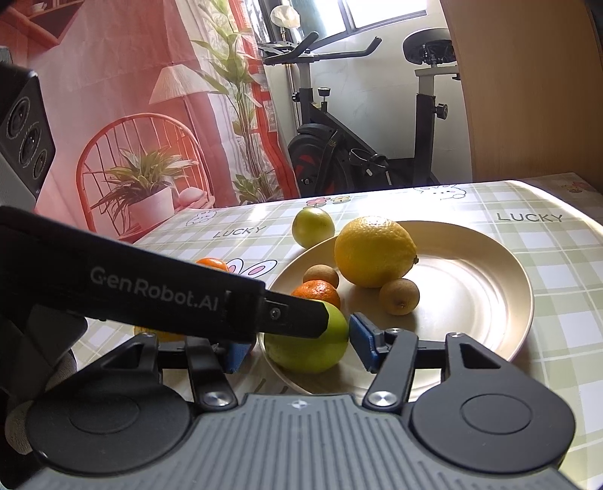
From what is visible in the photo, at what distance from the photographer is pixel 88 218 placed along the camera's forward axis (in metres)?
0.589

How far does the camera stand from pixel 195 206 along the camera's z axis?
80.3cm

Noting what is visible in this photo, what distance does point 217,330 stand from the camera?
78mm

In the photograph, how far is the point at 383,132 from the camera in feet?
4.068

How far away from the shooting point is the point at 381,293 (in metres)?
0.185

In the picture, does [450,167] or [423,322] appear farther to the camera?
[450,167]

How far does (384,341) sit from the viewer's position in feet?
0.321

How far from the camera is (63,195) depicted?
20.59 inches

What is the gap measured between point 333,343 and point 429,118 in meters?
0.892

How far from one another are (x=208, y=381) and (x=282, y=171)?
3.993ft

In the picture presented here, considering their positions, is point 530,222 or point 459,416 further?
point 530,222

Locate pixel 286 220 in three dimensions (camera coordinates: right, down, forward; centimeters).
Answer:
(-1.9, -4.3, 42.1)

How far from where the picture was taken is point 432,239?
0.236 meters

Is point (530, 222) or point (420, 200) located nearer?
point (530, 222)

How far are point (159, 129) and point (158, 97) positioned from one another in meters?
0.108

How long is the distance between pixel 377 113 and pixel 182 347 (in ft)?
4.514

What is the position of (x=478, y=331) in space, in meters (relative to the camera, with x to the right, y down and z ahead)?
(0.113, 0.052, 0.146)

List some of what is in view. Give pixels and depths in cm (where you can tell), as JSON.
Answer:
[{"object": "green apple", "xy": [305, 349], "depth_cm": 12.7}, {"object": "cream plate", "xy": [490, 302], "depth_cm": 16.0}, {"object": "large lemon", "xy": [375, 251], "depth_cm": 19.2}, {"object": "mandarin", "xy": [317, 294]}]
